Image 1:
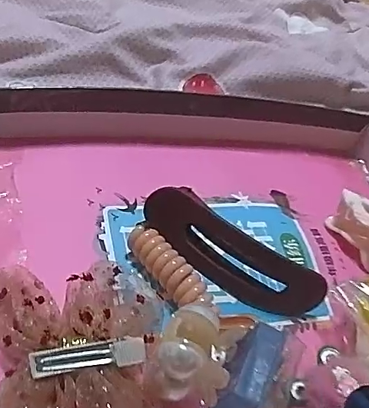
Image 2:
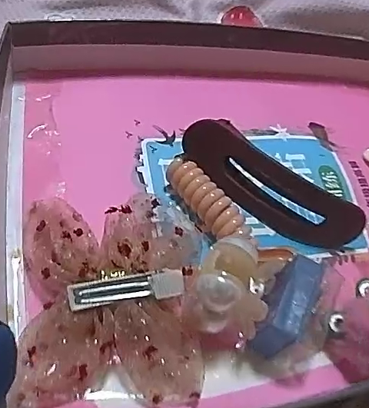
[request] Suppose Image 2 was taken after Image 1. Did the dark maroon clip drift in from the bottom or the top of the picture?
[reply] The bottom
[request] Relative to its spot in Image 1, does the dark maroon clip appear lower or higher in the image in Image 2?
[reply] Higher
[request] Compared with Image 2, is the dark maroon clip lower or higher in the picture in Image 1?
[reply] Lower
